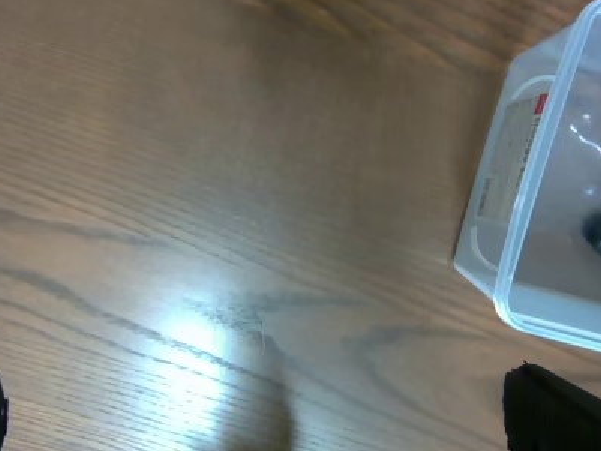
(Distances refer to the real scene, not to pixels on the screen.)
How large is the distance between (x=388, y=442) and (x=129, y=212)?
265mm

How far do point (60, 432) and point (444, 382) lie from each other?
11.72 inches

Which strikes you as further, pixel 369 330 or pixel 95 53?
pixel 369 330

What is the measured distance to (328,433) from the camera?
0.380 metres

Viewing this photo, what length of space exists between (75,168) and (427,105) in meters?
0.257

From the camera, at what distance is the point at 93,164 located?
0.340 meters

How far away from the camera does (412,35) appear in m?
0.345

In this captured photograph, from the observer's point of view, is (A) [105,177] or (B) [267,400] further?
(B) [267,400]

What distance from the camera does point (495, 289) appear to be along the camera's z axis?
10.72 inches

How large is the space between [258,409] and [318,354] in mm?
63

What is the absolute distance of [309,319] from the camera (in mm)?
367

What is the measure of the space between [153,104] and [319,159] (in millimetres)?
125

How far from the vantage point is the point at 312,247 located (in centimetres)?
36.0

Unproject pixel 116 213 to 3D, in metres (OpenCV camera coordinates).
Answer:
(-0.134, -0.009, 0.346)

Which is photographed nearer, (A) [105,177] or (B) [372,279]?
(A) [105,177]

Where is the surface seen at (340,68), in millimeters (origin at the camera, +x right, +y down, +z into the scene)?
(28, -111, 345)

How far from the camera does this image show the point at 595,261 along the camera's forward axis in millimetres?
377

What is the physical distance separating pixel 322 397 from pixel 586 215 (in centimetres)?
23.9

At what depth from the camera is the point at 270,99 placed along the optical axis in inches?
13.54

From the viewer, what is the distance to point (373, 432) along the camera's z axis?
1.255ft

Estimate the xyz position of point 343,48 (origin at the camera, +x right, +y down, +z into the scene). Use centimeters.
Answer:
(3.0, -12.5, 34.3)
